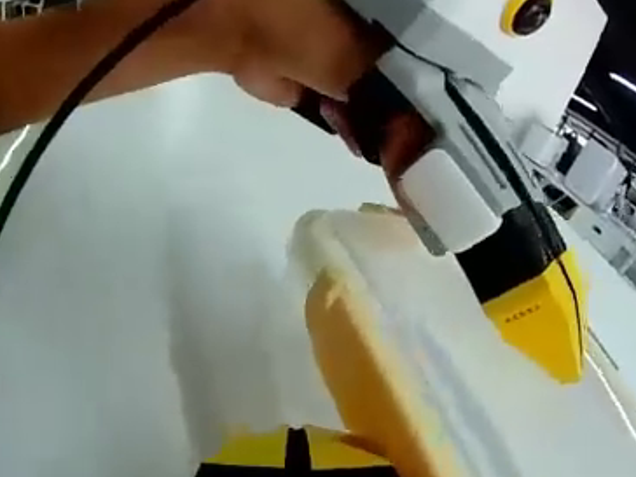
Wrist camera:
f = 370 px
Roughly how far is the spot at (544, 63) from the spot at (325, 407) in the actual scene? Give it in m. Answer in a sentence.
=> distance from the spot at (544, 63) to the spot at (325, 407) is roughly 3.417 m
Find the depth of the spot at (207, 261). Give it in m. Answer in a sentence.
=> The depth of the spot at (207, 261) is 0.238 m.
In this photo, does the spot at (505, 313) lie less than 0.2 m from the point the shot was taken from? Answer yes or no.
=> Yes.
Can you measure the spot at (505, 313) to the spot at (278, 287)? Give it in m. Answer in a sentence.
=> Measured point to point, the spot at (505, 313) and the spot at (278, 287) are 0.155 m apart.
